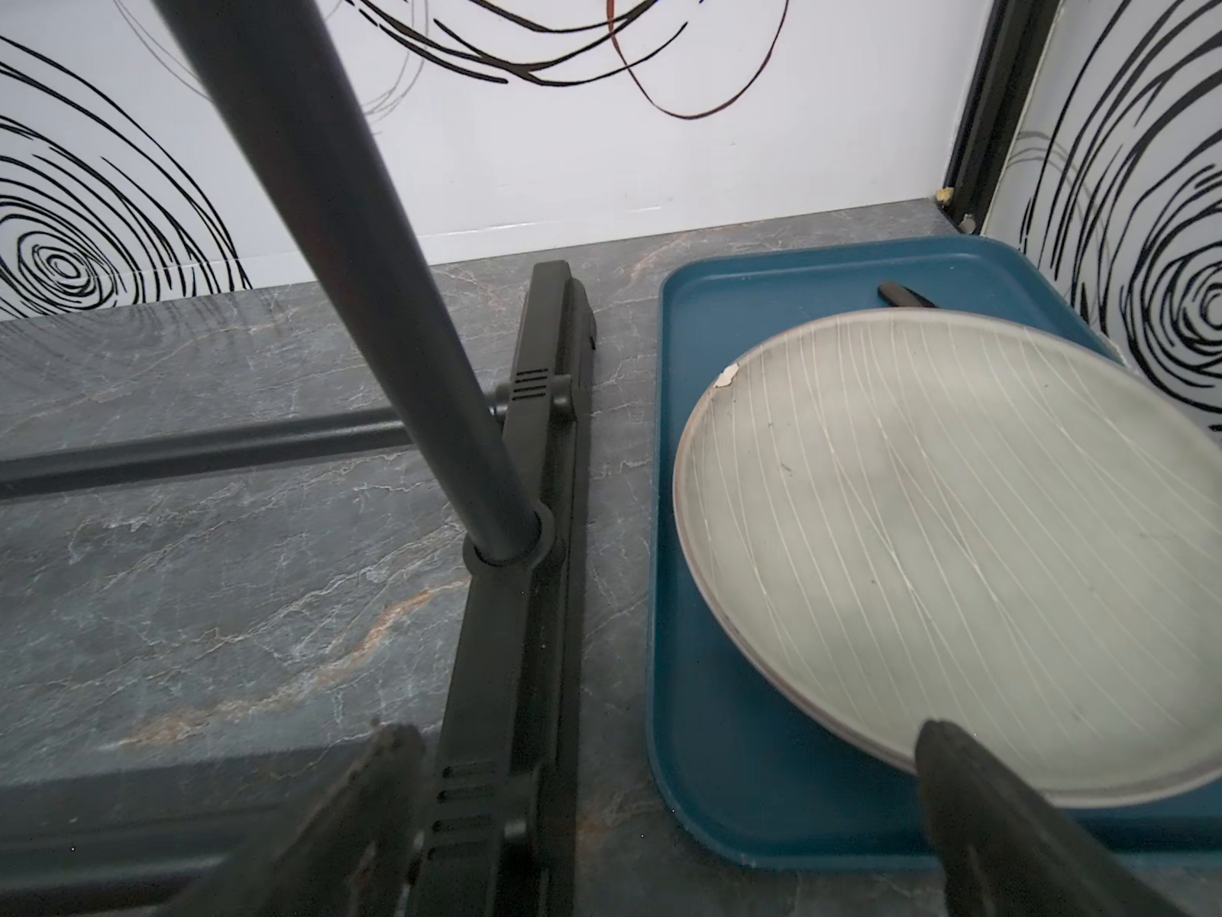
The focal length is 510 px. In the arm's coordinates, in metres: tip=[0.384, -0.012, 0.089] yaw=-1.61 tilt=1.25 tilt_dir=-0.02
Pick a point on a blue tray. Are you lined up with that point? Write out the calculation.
Blue tray: pixel (771, 791)
Where the gripper would land, going straight down: (690, 838)
Offset right in the image ≈ 0.025 m
Offset up in the image ≈ 0.011 m
Image right, in the arm's axes = (cos(yaw), sin(yaw)) = (cos(-1.61), sin(-1.61)) = (-0.039, -0.999)
Image up, in the arm's axes = (-sin(yaw), cos(yaw)) = (0.999, -0.039)
Move = offset right × image right + offset up × image up = 0.025 × (-0.039, -0.999) + 0.011 × (0.999, -0.039) = (0.010, -0.025) m
New position = tip + move = (0.384, -0.012) + (0.010, -0.025) = (0.394, -0.037) m
Length of the move = √(0.010² + (-0.025)²) = 0.027 m
Lined up (within 0.02 m)? 0.027 ≥ 0.02, so no
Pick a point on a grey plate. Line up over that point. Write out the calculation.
Grey plate: pixel (979, 542)
Where the gripper would land, going straight down: (690, 838)
Offset right in the image ≈ 0.113 m
Offset up in the image ≈ 0.086 m
Image right, in the arm's axes = (cos(yaw), sin(yaw)) = (cos(-1.61), sin(-1.61)) = (-0.039, -0.999)
Image up, in the arm's axes = (-sin(yaw), cos(yaw)) = (0.999, -0.039)
Move = offset right × image right + offset up × image up = 0.113 × (-0.039, -0.999) + 0.086 × (0.999, -0.039) = (0.082, -0.116) m
New position = tip + move = (0.384, -0.012) + (0.082, -0.116) = (0.466, -0.128) m
Length of the move = √(0.082² + (-0.116)²) = 0.142 m
Lined up already (within 0.02 m)? 0.142 ≥ 0.02, so no
